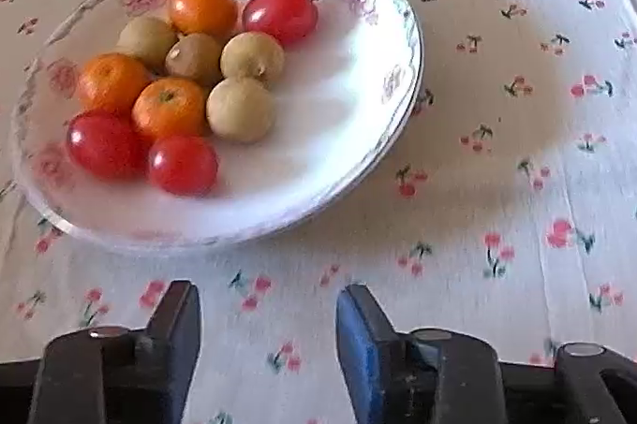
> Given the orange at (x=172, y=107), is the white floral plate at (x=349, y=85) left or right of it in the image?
right
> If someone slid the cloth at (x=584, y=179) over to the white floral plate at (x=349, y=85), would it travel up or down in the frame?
up
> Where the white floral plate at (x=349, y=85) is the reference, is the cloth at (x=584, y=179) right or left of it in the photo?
right
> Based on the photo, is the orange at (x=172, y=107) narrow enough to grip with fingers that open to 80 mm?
yes
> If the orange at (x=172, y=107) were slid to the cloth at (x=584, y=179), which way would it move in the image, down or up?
down
